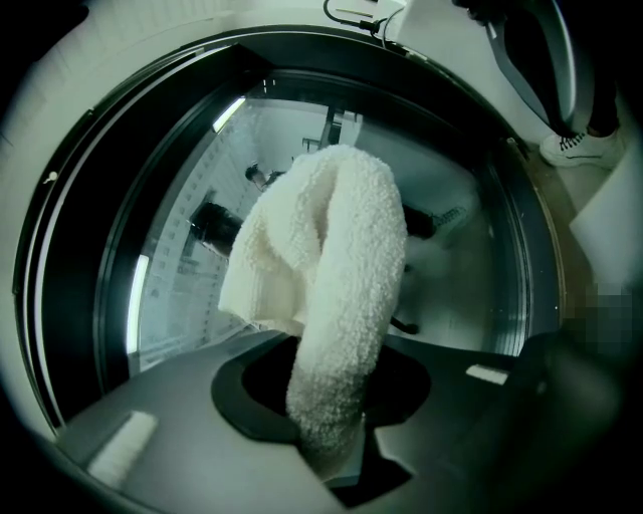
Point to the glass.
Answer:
(456, 281)

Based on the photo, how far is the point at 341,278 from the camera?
0.222ft

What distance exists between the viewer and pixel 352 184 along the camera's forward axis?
0.243ft

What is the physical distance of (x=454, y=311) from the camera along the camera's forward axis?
480 millimetres

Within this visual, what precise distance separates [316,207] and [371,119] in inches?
19.07

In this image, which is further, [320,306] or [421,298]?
[421,298]

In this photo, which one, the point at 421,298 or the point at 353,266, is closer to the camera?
the point at 353,266

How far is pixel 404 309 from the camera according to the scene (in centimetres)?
79.0

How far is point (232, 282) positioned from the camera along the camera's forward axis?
0.079 meters

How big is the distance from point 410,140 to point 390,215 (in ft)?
1.726

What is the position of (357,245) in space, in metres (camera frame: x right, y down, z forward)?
(0.017, -0.004, 0.070)

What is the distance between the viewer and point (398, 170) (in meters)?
0.503

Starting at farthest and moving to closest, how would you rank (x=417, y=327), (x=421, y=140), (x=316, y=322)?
(x=417, y=327), (x=421, y=140), (x=316, y=322)

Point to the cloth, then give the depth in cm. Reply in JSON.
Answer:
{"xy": [332, 281], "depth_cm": 6.8}

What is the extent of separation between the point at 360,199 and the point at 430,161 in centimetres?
59.7

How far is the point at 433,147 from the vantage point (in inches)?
14.56

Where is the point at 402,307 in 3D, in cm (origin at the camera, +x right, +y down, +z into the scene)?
(47.8, 31.6, 81.1)

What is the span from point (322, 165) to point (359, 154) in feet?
0.076

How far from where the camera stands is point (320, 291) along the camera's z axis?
6.9 centimetres
